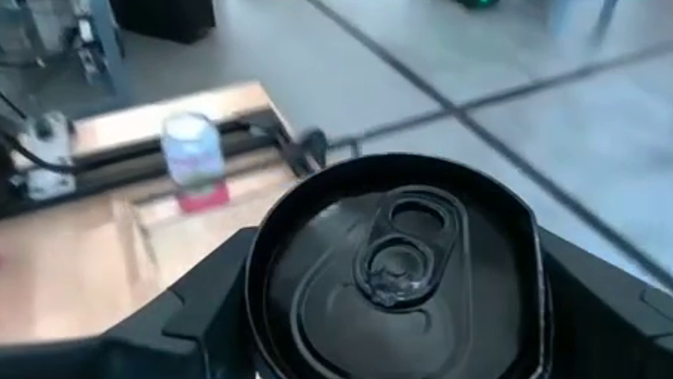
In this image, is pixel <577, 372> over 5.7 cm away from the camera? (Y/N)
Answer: Y
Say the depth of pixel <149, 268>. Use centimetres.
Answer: around 55.8 cm
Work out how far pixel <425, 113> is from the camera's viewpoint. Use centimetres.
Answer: around 216.6 cm
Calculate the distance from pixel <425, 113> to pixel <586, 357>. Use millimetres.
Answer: around 2150 mm
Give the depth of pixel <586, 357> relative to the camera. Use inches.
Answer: around 3.1 in
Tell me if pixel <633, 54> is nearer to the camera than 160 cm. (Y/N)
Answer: N
